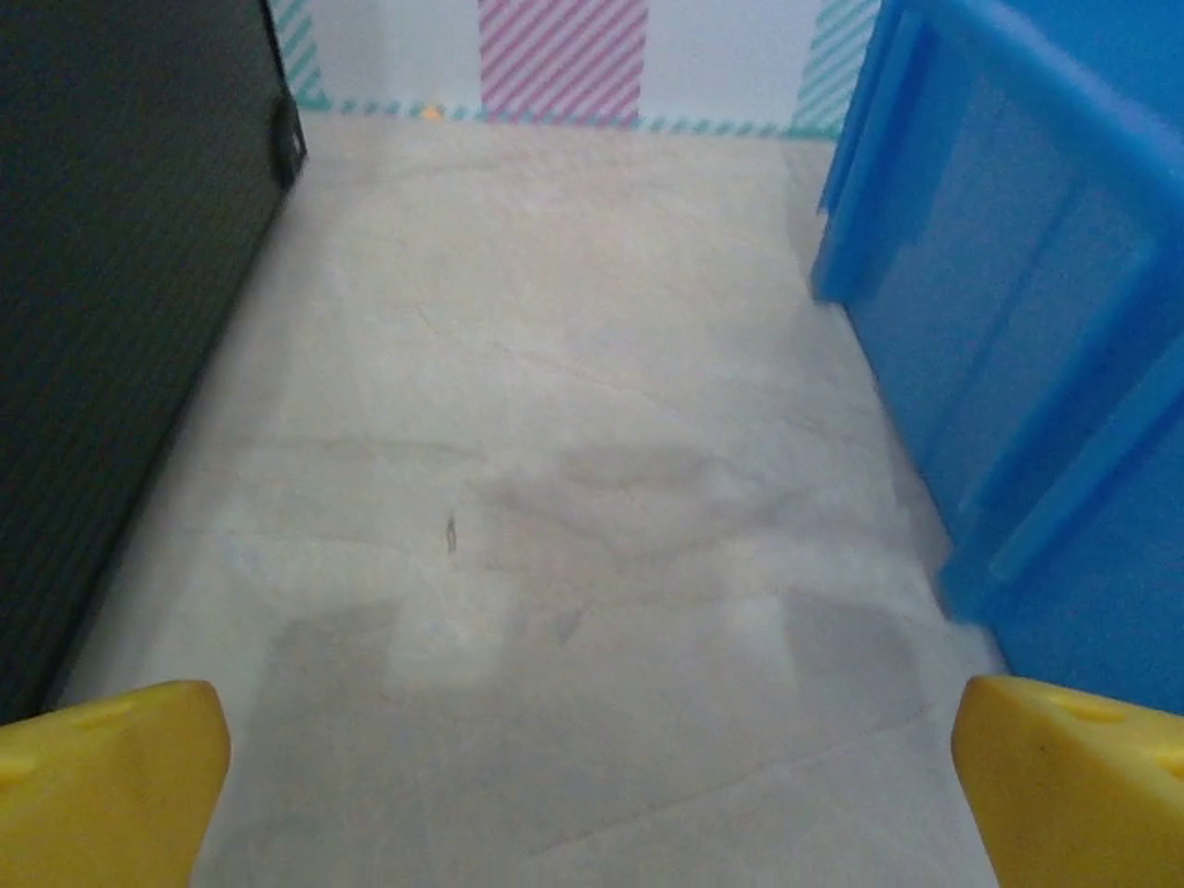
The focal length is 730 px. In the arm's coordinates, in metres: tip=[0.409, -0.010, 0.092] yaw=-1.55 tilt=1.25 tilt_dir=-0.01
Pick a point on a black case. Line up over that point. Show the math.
Black case: pixel (154, 156)
Spot straight below the gripper: (560, 882)
Gap right in the image ≈ -0.109 m
Gap up in the image ≈ 0.140 m
Image right, in the arm's axes = (cos(yaw), sin(yaw)) = (cos(-1.55), sin(-1.55)) = (0.021, -1.000)
Image up, in the arm's axes = (-sin(yaw), cos(yaw)) = (1.000, 0.021)
Move = gap right × image right + gap up × image up = -0.109 × (0.021, -1.000) + 0.140 × (1.000, 0.021) = (0.138, 0.112) m
Target = tip + move = (0.409, -0.010) + (0.138, 0.112) = (0.547, 0.102) m
Distance to move = √(0.138² + 0.112²) = 0.178 m
Lined up before moving (within 0.02 m)? 0.178 ≥ 0.02, so no
